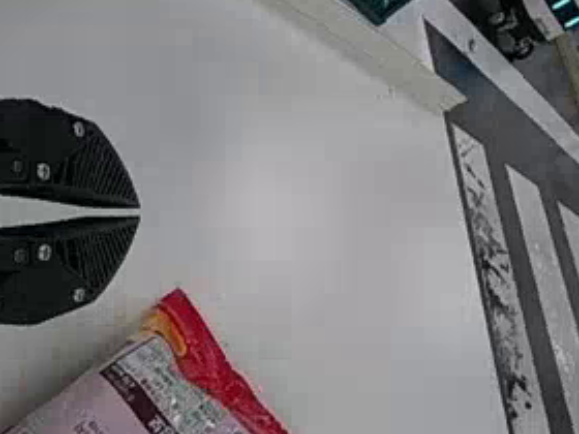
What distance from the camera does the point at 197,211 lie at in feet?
1.05

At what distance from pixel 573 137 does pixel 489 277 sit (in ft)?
12.08

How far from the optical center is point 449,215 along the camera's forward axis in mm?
592

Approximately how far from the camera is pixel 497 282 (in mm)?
2467

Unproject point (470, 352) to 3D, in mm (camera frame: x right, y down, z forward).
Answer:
(203, 152, 513)

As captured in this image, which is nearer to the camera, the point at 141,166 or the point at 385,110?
the point at 141,166

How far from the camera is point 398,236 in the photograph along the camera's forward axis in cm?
49.0

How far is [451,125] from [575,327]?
165.3 cm

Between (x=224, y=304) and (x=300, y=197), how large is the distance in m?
0.13

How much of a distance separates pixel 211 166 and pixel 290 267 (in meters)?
0.10

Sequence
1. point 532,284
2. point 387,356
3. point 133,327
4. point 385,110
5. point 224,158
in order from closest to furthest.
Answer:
point 133,327, point 224,158, point 387,356, point 385,110, point 532,284

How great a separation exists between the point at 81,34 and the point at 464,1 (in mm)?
4328

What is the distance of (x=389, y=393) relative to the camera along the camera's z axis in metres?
0.40

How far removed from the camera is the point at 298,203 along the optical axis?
0.40 m

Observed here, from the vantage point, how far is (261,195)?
0.37m

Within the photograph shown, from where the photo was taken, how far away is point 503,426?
512 millimetres

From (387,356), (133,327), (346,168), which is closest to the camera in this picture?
(133,327)

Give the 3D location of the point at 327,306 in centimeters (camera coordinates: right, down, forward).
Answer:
(3.2, 7.5, 37.9)

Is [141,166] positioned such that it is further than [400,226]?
No

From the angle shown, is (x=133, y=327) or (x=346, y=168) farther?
(x=346, y=168)

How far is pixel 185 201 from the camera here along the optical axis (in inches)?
12.42

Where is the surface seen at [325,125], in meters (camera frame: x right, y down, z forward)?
(0.037, -0.096, 0.467)

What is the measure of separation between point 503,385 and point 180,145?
89.58 inches
